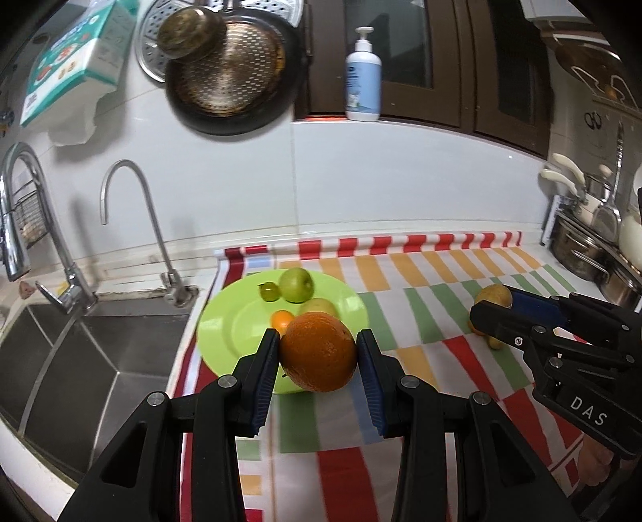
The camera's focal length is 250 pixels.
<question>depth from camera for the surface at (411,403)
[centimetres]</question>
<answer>7 cm.</answer>
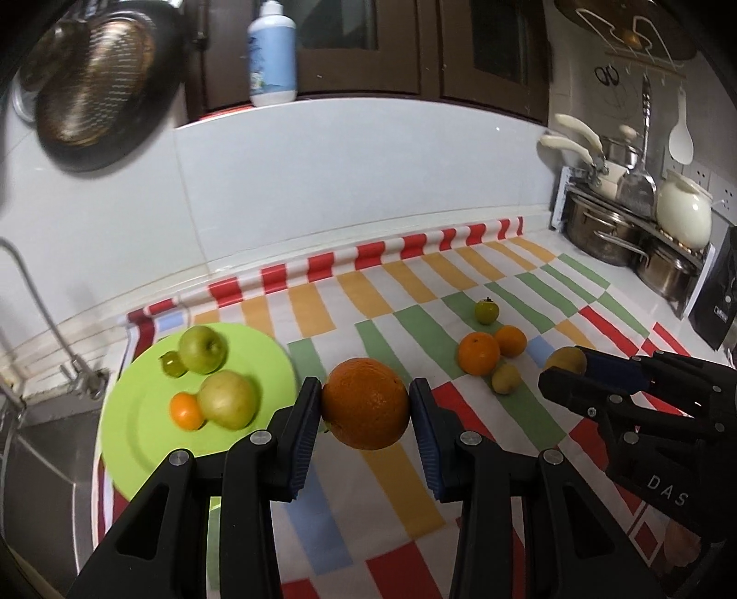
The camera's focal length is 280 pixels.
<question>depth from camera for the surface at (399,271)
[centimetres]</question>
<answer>41 cm.</answer>
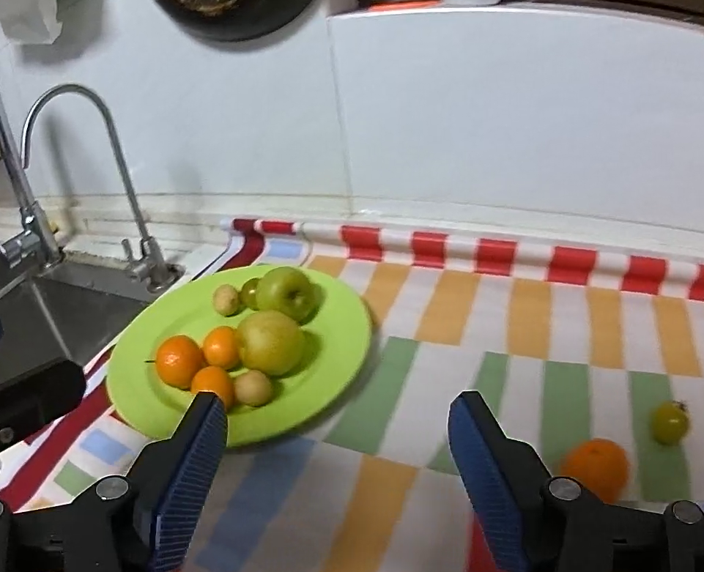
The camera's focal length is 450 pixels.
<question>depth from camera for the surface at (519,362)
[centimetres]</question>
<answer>32 cm.</answer>
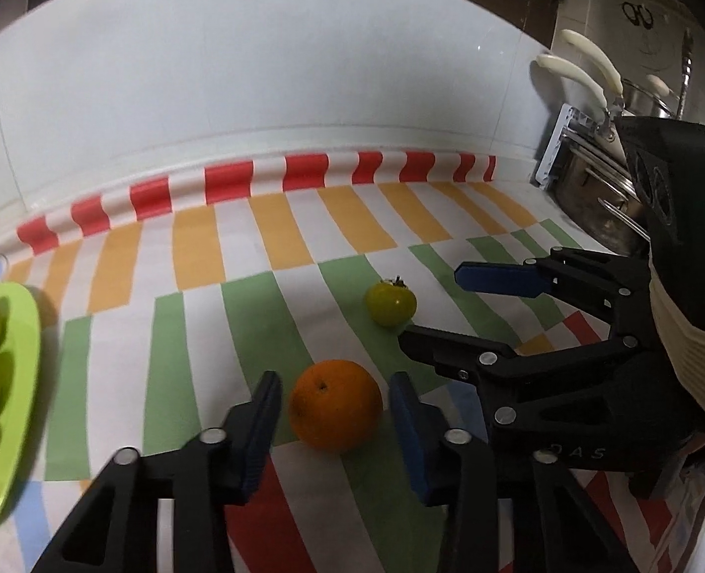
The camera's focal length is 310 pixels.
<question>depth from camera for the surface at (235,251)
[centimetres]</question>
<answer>22 cm.</answer>
